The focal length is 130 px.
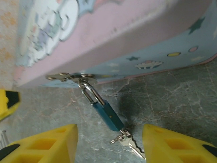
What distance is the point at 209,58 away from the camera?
0.259 ft

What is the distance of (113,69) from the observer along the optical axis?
85mm

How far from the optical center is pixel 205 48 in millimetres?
61

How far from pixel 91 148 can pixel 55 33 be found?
13.5 centimetres

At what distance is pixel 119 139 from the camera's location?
128 mm

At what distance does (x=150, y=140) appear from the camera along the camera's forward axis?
77 millimetres

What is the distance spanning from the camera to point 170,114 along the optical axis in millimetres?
98

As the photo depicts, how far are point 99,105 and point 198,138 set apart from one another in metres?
0.070

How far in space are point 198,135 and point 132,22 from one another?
0.282ft

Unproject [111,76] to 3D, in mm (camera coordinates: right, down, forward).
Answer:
(1, -3, 107)

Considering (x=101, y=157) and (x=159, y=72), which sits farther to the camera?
(x=101, y=157)

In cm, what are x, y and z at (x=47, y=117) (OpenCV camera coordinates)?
(-11.8, 7.1, 24.9)

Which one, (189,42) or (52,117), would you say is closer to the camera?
(189,42)

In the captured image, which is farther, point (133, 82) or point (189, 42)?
point (133, 82)

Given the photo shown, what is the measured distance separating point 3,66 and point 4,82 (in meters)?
0.067

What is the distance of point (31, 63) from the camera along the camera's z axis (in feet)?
0.314

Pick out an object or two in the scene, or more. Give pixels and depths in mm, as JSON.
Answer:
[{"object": "small blue padlock", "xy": [109, 115], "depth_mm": 104}, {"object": "thin gold metal key", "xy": [131, 145], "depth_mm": 118}]

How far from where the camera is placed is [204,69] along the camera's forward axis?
0.280 ft
